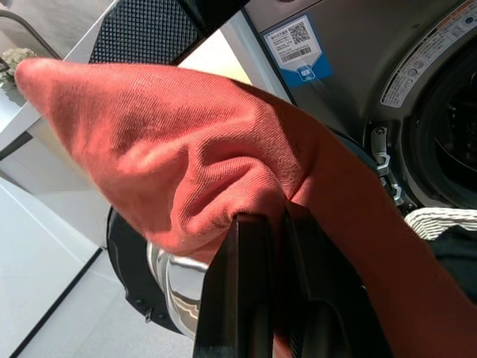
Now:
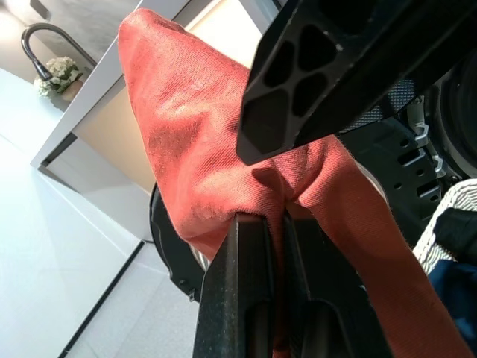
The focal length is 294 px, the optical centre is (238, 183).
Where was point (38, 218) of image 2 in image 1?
out of view
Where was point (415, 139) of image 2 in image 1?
[377, 169]
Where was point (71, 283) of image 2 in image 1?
[16, 292]
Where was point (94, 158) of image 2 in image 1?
[51, 160]
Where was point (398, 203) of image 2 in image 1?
hidden
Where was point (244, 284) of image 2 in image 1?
on the gripper
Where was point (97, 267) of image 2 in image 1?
[48, 275]
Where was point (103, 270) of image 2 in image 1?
[55, 278]
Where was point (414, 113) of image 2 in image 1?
[377, 143]
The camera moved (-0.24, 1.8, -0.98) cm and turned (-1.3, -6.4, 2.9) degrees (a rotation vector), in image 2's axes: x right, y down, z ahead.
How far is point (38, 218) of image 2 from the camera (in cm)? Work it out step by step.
Match in image 1: out of view, so can't triangulate
Depth ≈ 145.9 cm
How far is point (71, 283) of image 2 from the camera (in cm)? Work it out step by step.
Match in image 1: (16, 292)
Lens distortion: too large to triangulate
Depth ≈ 155.5 cm
